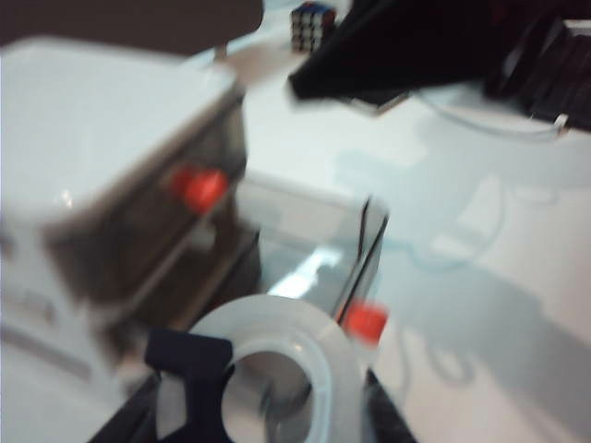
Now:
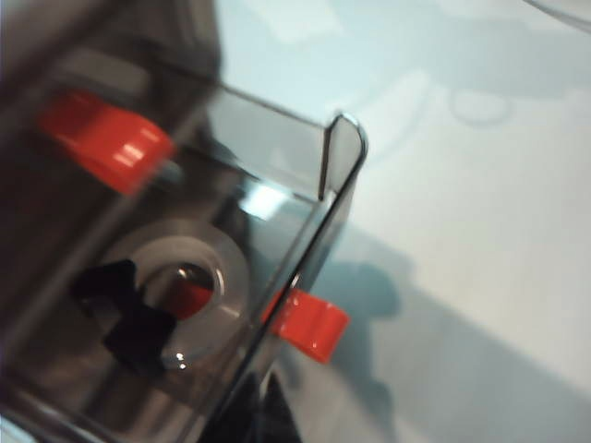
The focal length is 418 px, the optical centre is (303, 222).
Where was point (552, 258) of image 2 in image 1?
[468, 278]
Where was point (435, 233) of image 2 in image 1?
[385, 268]
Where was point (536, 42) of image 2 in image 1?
[452, 146]
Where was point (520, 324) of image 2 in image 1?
[447, 319]
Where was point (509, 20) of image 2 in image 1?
[432, 134]
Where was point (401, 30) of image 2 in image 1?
[356, 146]
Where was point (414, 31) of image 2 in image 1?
[365, 146]
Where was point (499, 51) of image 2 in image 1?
[425, 154]
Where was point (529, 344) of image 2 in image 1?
[454, 331]
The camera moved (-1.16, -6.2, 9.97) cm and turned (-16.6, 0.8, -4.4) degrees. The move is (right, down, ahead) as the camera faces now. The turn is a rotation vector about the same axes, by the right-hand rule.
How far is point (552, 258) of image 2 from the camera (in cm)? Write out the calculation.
Match in image 1: (468, 278)
Lens distortion: small
With the camera's turn undone = (468, 278) rotated by (16.6, -0.8, 4.4) degrees = (461, 168)
Disparity in x = 461 - 552 = -91 px
Pixels from centre = 461 - 303 = 158 px
Depth = (focal length × move right - pixels from centre × move ahead) / disparity = (418 × (-1.16) - 158 × 9.97) / (-91) = (-484.88 - 1575.26) / (-91) = -2060.14 / (-91) = 22.6 cm
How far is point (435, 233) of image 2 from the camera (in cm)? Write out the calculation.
Match in image 1: (385, 268)
Lens distortion: small
With the camera's turn undone = (385, 268) rotated by (16.6, -0.8, 4.4) degrees = (380, 152)
Disparity in y = 152 - 233 = -81 px
Pixels from centre = 152 - 222 = -70 px
Depth = (focal length × move down - pixels from centre × move ahead) / disparity = (418 × (-6.2) - (-70) × 9.97) / (-81) = (-2591.6 - (-697.9)) / (-81) = -1893.7 / (-81) = 23.4 cm
